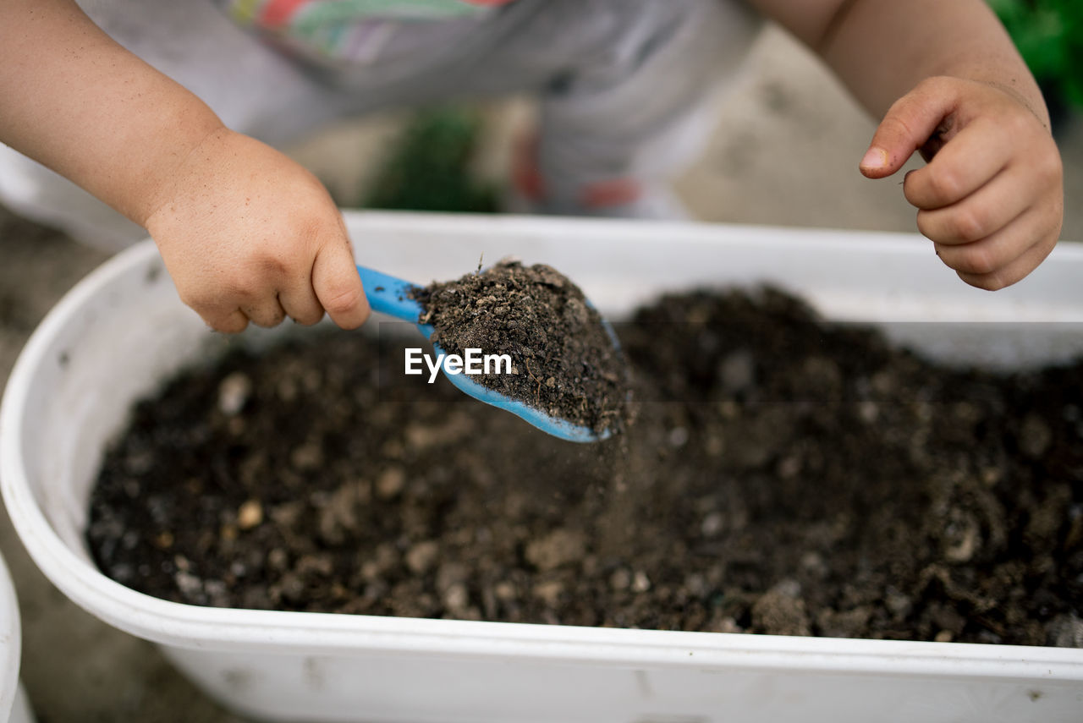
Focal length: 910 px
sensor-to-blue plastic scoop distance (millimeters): 322
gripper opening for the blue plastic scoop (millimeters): 59
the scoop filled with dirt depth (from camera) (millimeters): 306
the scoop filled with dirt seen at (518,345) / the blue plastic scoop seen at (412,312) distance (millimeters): 43
